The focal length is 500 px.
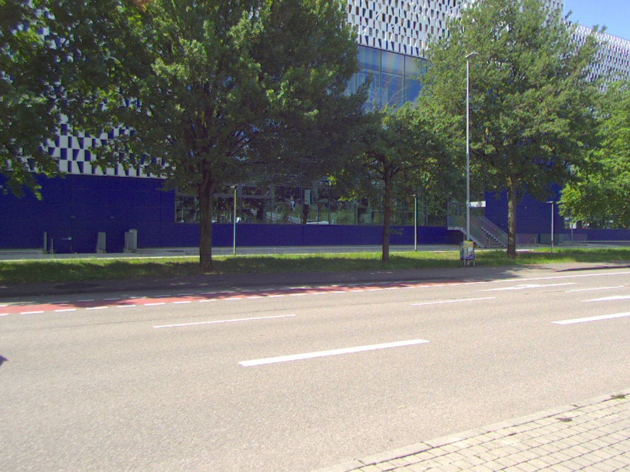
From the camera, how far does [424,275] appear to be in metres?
20.1

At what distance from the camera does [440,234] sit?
48.2m

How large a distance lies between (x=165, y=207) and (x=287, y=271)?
58.8 ft

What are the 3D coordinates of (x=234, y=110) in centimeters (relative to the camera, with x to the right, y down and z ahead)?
(-292, -441, 1789)

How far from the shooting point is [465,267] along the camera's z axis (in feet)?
75.7

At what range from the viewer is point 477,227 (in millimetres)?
44896

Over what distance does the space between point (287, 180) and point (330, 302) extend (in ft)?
37.4

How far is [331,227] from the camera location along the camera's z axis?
4195cm

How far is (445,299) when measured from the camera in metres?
11.9

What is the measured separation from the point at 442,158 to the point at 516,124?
6.00m

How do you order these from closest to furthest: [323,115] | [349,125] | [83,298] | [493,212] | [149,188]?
1. [83,298]
2. [323,115]
3. [349,125]
4. [149,188]
5. [493,212]

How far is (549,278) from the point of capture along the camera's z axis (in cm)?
1805

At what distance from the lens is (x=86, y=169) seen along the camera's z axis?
32.2 meters

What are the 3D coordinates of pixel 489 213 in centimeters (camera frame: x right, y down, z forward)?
(1777, -222, 5135)

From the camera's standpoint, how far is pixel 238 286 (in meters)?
15.7

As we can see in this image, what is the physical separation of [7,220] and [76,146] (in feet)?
20.0

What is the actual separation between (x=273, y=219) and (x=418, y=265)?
1820 centimetres

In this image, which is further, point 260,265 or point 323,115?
point 260,265

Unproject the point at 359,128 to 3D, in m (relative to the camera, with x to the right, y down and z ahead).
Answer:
(2.17, -5.12, 24.48)

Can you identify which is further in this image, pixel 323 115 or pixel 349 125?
pixel 349 125

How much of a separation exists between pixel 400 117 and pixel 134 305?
670 inches

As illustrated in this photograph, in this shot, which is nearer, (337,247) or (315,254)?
(315,254)

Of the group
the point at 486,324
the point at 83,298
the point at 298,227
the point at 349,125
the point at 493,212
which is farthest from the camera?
the point at 493,212
